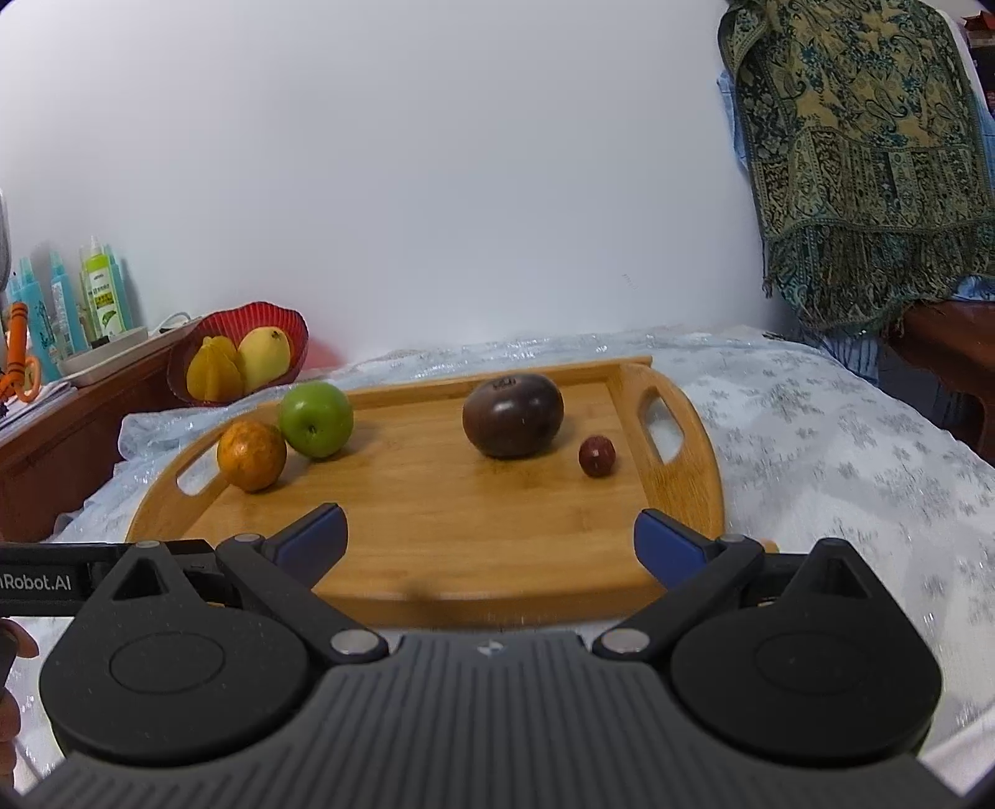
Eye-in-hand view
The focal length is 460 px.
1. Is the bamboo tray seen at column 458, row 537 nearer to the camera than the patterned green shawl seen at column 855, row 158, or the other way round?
The bamboo tray.
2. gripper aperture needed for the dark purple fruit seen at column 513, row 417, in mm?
66 mm.
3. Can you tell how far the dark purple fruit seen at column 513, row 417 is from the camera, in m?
0.288 m.
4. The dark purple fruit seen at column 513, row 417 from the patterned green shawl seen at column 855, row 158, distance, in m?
0.667 m.
